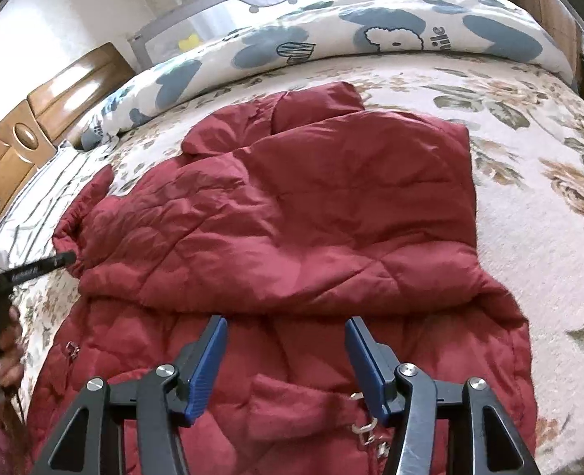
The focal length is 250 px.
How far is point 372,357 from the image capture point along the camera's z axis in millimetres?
81

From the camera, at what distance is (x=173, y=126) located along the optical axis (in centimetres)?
57.2

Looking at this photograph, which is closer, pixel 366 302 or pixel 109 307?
pixel 366 302

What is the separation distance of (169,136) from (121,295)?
0.482 metres

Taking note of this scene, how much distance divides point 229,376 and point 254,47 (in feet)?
2.400

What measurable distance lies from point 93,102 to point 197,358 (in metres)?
1.562

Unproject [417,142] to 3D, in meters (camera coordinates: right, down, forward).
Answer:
(0.090, -0.069, 0.157)

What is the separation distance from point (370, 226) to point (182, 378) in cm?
13.8

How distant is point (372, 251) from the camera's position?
0.493ft

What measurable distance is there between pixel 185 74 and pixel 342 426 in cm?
87.9

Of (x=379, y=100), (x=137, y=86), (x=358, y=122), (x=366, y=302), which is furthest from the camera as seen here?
(x=137, y=86)

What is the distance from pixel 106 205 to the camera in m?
0.315

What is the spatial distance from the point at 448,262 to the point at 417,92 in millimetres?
344

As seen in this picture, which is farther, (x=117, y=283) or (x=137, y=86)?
(x=137, y=86)

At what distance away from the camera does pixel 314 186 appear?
7.12 inches

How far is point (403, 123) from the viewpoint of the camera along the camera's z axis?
163 mm

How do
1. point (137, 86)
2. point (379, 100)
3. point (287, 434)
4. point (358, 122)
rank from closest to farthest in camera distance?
point (287, 434)
point (358, 122)
point (379, 100)
point (137, 86)

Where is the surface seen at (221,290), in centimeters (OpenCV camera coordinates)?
(-4.3, 3.2, 15.1)

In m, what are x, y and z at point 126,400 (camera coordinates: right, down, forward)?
(-0.053, 0.052, 0.056)

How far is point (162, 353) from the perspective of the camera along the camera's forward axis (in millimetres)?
152

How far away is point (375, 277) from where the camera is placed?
133 millimetres

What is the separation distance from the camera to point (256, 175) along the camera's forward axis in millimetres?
198

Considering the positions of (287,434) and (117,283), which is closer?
(287,434)
